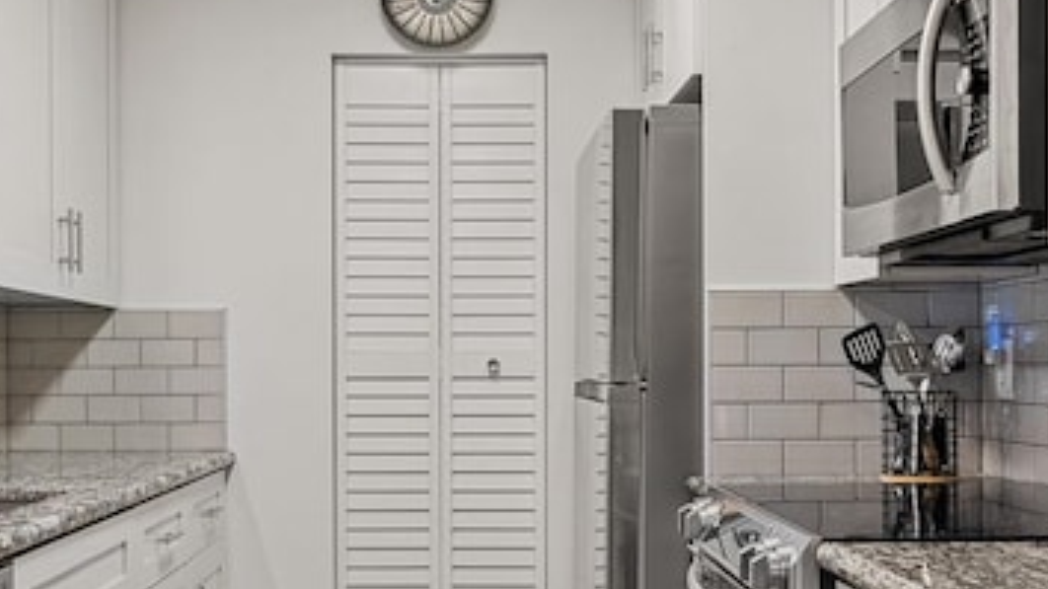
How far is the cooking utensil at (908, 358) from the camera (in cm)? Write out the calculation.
Opposite edges: (900, 319), (915, 389)
Real size: about 15.7 cm
Apparent size = sqrt((915 - 900)^2 + (389 - 319)^2) = 72 px
Focal length: about 1360 px
Distance from the camera = focal length * real size / apparent size = 1360 * 15.7 / 72 = 296.6 cm
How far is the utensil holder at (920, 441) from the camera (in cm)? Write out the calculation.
Opposite edges: (920, 390), (920, 480)
Real size: about 18.9 cm
Apparent size = 480 - 390 = 90 px
Distance from the camera = focal length * real size / apparent size = 1360 * 18.9 / 90 = 285.6 cm
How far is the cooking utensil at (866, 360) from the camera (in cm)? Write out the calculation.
Opposite edges: (871, 322), (871, 386)
Real size: about 14.3 cm
Apparent size = 386 - 322 = 64 px
Distance from the camera = focal length * real size / apparent size = 1360 * 14.3 / 64 = 303.9 cm
